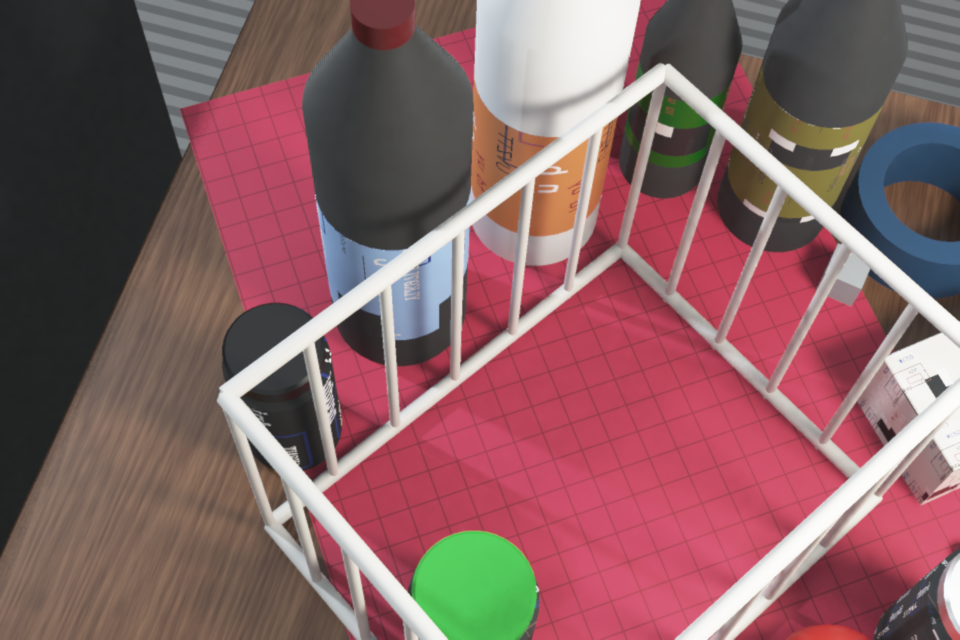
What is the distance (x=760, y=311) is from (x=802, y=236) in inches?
2.30

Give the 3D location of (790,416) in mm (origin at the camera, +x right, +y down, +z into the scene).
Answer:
(197, 61, 881)

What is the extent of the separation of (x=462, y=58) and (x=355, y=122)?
348 mm

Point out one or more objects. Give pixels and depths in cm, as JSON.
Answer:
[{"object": "bottle", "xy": [390, 172], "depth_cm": 69.0}]

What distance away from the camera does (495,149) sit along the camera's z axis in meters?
0.829

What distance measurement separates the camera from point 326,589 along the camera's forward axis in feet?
2.698

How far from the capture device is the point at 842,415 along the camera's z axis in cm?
82.9

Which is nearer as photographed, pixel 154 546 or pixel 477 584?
pixel 477 584

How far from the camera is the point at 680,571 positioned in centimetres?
84.4

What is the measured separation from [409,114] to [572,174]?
0.614 feet

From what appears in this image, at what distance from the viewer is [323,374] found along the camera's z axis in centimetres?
77.9

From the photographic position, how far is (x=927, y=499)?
85.8cm

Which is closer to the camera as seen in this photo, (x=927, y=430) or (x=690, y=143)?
(x=927, y=430)

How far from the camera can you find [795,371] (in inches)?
35.64

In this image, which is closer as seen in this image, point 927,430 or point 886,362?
point 927,430

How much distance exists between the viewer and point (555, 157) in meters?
0.727

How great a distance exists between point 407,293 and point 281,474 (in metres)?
0.190

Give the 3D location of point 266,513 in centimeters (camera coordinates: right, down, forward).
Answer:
(-12.6, 11.4, 81.7)
